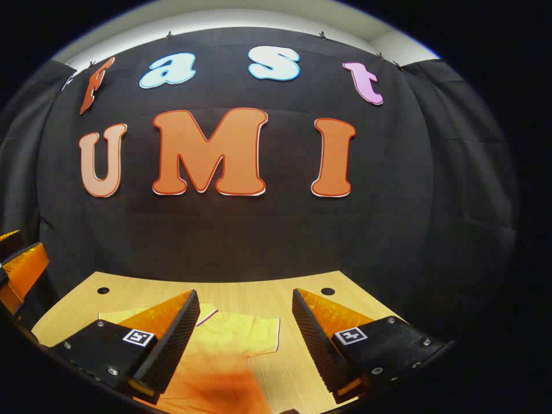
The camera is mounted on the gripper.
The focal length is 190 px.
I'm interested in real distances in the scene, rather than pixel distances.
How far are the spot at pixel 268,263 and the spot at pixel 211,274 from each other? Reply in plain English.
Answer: The straight-line distance between the spot at pixel 268,263 and the spot at pixel 211,274 is 21.8 cm.
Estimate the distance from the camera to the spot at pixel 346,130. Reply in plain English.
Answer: The range from the camera to the spot at pixel 346,130 is 59.5 cm.
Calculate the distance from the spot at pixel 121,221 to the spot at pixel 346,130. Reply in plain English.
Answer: In the real scene, the spot at pixel 121,221 and the spot at pixel 346,130 are separated by 89.9 cm, point to point.
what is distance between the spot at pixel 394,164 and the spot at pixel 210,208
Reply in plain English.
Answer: The segment joining the spot at pixel 394,164 and the spot at pixel 210,208 has a length of 76.1 cm.
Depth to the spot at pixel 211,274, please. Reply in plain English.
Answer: The distance between the lens and the spot at pixel 211,274 is 60.3 cm.
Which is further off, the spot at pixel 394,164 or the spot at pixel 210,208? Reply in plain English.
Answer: Between the spot at pixel 394,164 and the spot at pixel 210,208, the more distant from the lens is the spot at pixel 394,164.
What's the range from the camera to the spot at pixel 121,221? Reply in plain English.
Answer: From the viewpoint of this photo, the spot at pixel 121,221 is 48.5 cm away.
